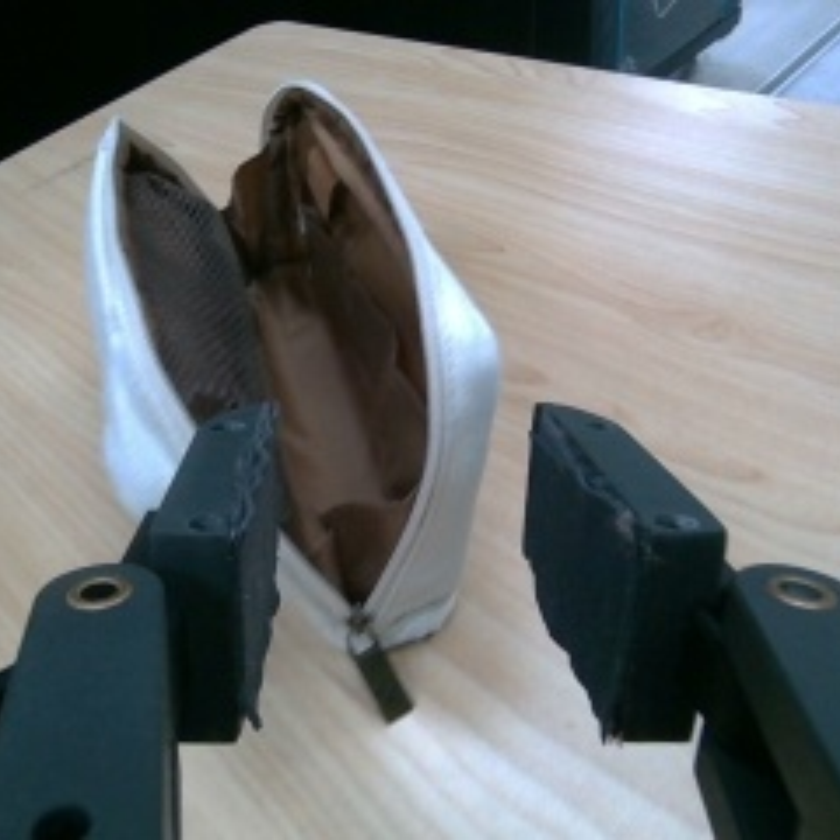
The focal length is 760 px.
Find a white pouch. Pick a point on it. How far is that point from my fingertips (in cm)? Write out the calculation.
Where the fingertips would meet: at (400, 477), depth ≈ 11.2 cm
White pouch: at (285, 299), depth ≈ 36.0 cm
Ahead = object depth - fingertip depth = 36.0 - 11.2 = 24.8 cm
Right of the fingertips ≈ -3.5 cm
Down from the fingertips ≈ -6.6 cm
Total distance = √(ahead² + right² + down²) = √(24.8² + (-3.5)² + (-6.6)²) = 25.9 cm
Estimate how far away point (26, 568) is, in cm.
28.6
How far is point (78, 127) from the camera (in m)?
0.59
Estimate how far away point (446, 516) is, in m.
0.19
